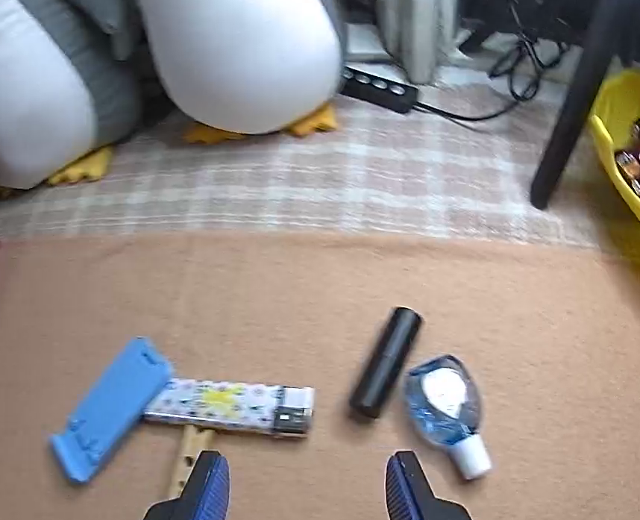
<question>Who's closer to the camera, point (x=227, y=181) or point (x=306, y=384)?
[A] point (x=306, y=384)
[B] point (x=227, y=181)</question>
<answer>A</answer>
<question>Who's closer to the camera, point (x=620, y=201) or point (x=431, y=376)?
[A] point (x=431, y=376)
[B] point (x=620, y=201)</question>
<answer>A</answer>
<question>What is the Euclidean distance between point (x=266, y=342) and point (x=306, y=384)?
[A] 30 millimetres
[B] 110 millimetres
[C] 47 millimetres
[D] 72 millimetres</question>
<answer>A</answer>
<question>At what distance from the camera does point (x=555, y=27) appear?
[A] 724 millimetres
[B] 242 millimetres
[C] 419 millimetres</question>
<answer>B</answer>
